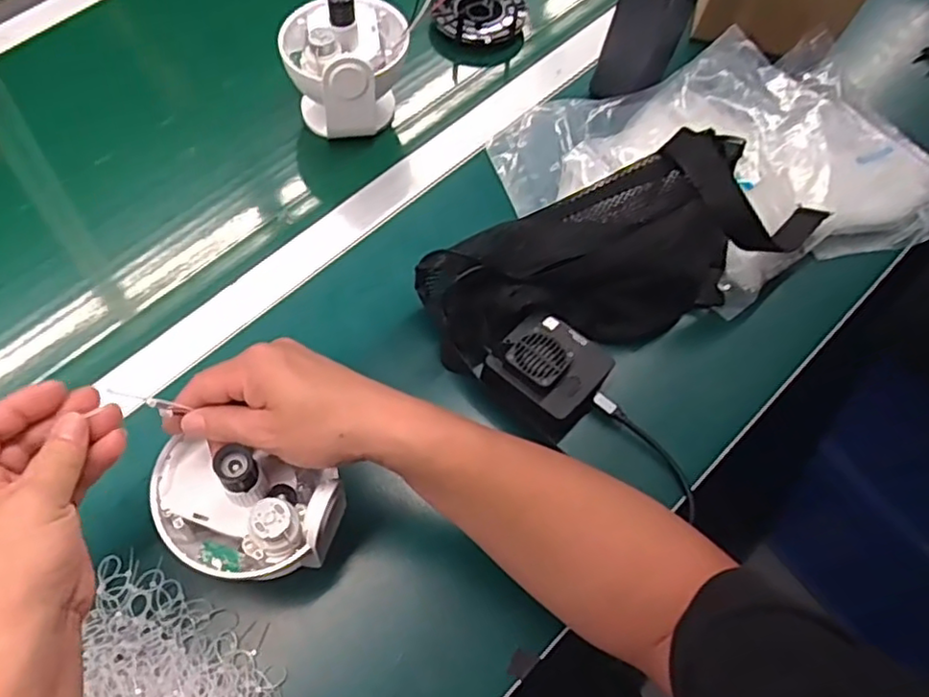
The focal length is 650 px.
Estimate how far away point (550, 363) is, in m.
0.491
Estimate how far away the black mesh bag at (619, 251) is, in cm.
52.7
